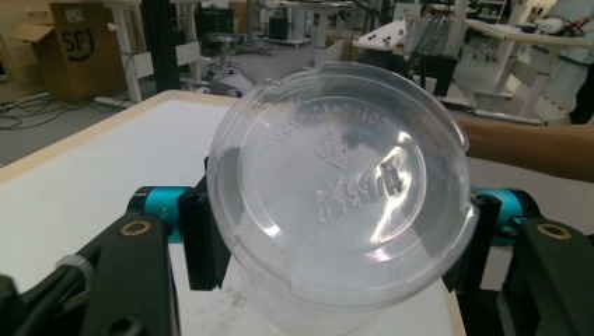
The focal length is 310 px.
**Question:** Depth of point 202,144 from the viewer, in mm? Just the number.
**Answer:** 483

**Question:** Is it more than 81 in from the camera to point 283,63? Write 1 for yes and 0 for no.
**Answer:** 1

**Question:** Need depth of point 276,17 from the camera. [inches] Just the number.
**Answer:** 176.2

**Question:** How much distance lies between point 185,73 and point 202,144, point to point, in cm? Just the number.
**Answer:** 260.6

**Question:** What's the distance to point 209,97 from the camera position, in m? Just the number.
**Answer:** 0.728

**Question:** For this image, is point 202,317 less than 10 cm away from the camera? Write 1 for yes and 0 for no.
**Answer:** 0

